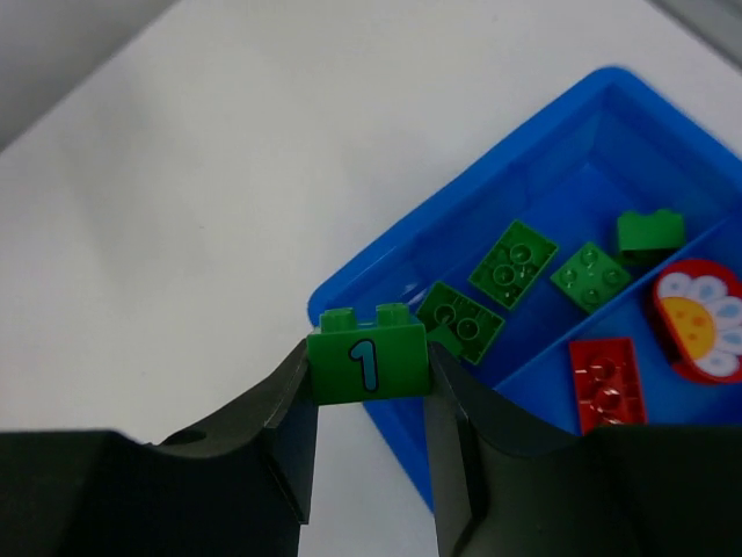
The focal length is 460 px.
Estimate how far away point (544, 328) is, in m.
0.273
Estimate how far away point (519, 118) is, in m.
0.314
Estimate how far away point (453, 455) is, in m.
0.085
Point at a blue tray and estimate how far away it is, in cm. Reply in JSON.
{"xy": [609, 150], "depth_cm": 25.8}
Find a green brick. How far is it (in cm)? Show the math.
Location: (522, 254)
Edges: (488, 295), (537, 233)
Size in the image = √((537 − 488)² + (295 − 233)²) = 79 px
Physical size ≈ 4.7 cm
Depth = focal length × physical size / size in the image = 460 × 4.7 / 79 = 27.4 cm
